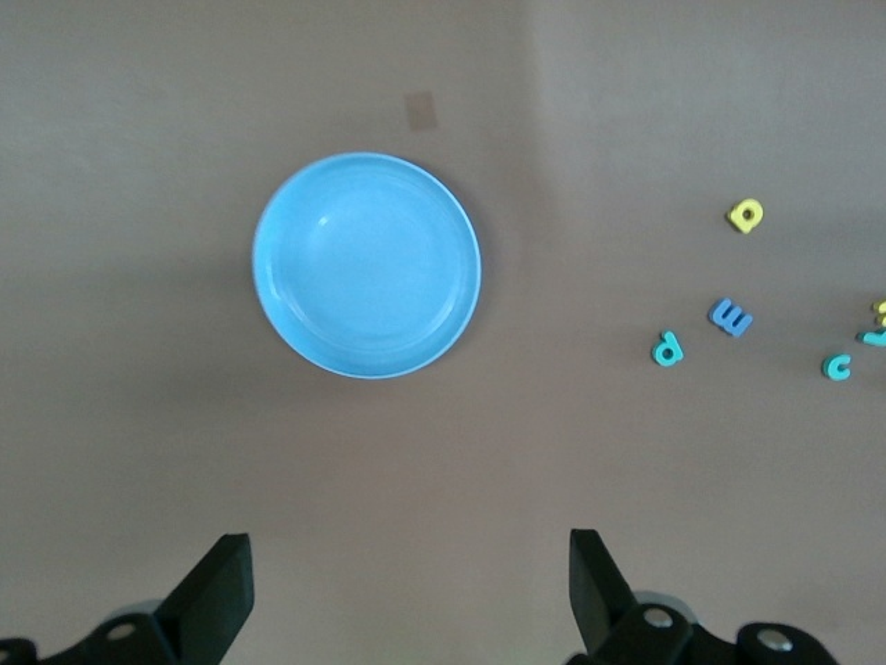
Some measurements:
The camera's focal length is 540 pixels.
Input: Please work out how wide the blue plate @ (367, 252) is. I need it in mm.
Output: I'd estimate 197 mm.
